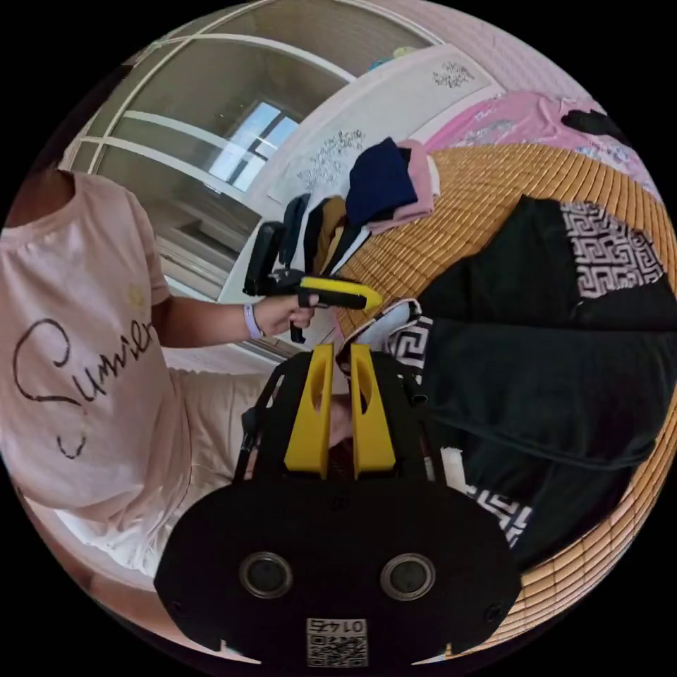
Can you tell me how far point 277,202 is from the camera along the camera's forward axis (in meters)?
0.745

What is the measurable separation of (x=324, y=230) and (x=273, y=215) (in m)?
0.411

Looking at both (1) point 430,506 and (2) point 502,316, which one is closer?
(1) point 430,506

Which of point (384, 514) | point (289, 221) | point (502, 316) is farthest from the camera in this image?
point (289, 221)

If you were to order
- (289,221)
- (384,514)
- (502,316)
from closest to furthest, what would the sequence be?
(384,514), (502,316), (289,221)

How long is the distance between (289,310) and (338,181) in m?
0.805

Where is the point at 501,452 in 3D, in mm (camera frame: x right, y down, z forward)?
(176, 117, 150)

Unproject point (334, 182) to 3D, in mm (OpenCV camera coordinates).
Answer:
(-18, -724, 711)

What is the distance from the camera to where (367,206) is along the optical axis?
0.483m

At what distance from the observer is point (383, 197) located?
44.5 cm

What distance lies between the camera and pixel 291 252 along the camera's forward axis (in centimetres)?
59.6

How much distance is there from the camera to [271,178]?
673mm

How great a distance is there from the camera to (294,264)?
61.8cm

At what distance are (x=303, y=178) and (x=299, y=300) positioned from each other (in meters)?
0.809

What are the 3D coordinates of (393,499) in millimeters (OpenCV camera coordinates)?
(15, 42, 42)

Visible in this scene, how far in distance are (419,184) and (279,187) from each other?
643 mm

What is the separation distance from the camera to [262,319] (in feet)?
0.963

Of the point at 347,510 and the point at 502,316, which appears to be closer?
the point at 347,510

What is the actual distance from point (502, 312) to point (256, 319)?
35.6 cm

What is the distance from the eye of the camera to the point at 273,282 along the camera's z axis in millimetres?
271

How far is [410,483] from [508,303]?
26.6cm

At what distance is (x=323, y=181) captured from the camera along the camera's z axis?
707 mm
